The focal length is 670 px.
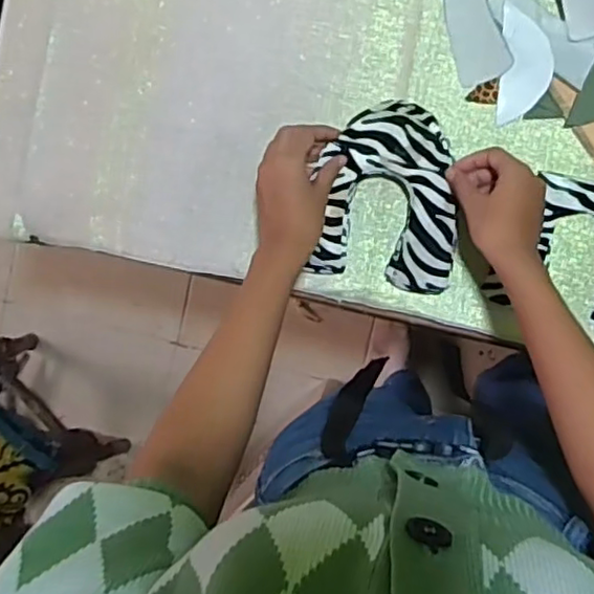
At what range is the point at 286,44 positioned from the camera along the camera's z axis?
679 millimetres

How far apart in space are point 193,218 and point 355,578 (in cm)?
47.4

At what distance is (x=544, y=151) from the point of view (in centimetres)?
63.7

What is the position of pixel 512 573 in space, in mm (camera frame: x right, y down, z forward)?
(95, 122, 291)

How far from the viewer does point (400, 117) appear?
627 mm

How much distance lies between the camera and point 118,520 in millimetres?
363

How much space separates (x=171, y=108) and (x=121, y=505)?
0.45 metres

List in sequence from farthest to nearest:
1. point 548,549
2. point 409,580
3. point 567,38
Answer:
point 567,38 → point 548,549 → point 409,580

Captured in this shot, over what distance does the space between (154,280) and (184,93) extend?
0.79 m

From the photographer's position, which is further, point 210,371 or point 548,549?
point 210,371

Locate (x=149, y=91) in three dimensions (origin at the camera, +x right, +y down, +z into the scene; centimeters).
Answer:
(-15.2, -21.1, 70.7)

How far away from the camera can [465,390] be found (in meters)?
1.35

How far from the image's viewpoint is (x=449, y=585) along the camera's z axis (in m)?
0.28

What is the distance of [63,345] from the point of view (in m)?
1.49

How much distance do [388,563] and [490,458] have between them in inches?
8.35

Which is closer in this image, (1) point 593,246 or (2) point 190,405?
(2) point 190,405

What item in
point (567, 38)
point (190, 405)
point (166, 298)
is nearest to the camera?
point (190, 405)

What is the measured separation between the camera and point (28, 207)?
71.9cm

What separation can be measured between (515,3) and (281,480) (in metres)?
0.48

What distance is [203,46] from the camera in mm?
698

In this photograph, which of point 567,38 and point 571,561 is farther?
point 567,38

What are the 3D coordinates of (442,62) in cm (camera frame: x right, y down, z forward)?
(14.2, -22.8, 65.5)

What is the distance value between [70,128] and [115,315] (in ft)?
2.63
